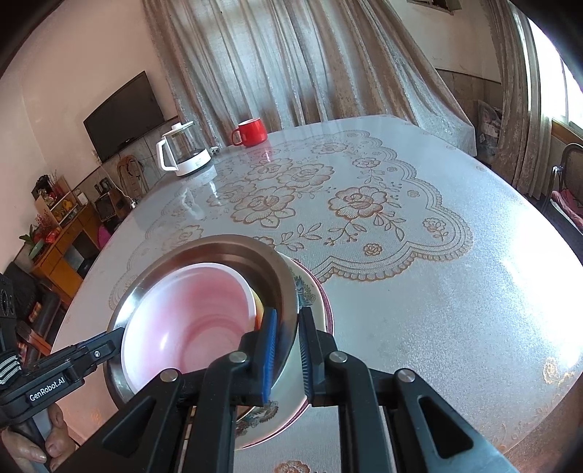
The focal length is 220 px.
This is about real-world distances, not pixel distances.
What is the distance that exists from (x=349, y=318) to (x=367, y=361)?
43mm

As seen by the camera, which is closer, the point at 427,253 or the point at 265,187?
the point at 427,253

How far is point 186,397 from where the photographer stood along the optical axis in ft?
0.194

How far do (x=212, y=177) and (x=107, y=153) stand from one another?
224.3cm

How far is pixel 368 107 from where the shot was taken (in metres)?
1.376

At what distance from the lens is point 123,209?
2.019 metres

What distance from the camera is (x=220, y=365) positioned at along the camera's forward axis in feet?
0.228

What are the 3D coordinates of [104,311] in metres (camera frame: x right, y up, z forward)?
(-0.314, -0.099, 0.281)

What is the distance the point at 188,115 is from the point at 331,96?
120.4 centimetres

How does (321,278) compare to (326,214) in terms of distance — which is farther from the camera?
(326,214)

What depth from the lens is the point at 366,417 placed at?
0.152ft

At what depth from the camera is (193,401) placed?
60 mm

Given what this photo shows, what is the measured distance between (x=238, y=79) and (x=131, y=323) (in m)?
1.890

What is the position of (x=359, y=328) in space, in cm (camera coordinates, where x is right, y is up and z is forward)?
(6.2, -6.4, 17.8)

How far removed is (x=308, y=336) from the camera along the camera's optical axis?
92mm

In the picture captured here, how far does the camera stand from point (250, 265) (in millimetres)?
173

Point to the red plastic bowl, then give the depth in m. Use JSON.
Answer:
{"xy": [190, 320], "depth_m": 0.173}

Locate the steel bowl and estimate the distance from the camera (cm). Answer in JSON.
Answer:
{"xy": [277, 269], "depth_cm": 15.4}

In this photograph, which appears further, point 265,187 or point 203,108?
point 203,108
